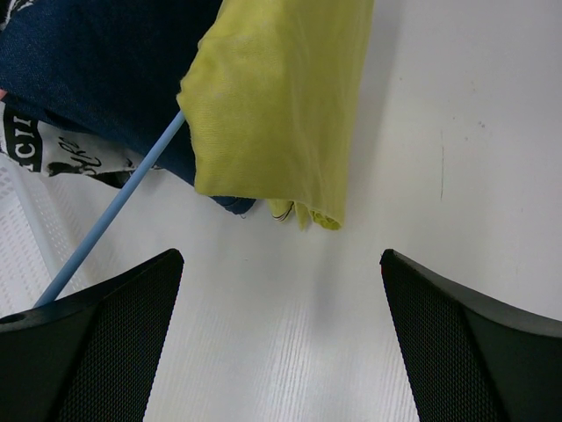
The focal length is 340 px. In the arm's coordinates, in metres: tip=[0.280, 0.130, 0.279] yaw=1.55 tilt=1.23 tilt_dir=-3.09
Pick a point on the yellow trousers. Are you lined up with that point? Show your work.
Yellow trousers: pixel (281, 106)
Going straight down, the gripper lands at: (326, 298)
Gap right in the image ≈ 0.005 m (measured in the arm's xy plane; from this camera angle, the point appears left of the landing spot)
Gap up in the image ≈ 0.058 m
Image right, in the arm's axes = (cos(yaw), sin(yaw)) = (cos(1.55), sin(1.55)) = (0.021, 1.000)
Image up, in the arm's axes = (-sin(yaw), cos(yaw)) = (-1.000, 0.021)
Move = gap right * image right + gap up * image up = 0.005 * (0.021, 1.000) + 0.058 * (-1.000, 0.021) = (-0.058, 0.006) m
Target = tip + move = (0.280, 0.130) + (-0.058, 0.006) = (0.222, 0.136) m
Distance to move = sqrt((-0.058)^2 + 0.006^2) = 0.058 m
Lined up (within 0.02 m)? 0.058 >= 0.02, so no
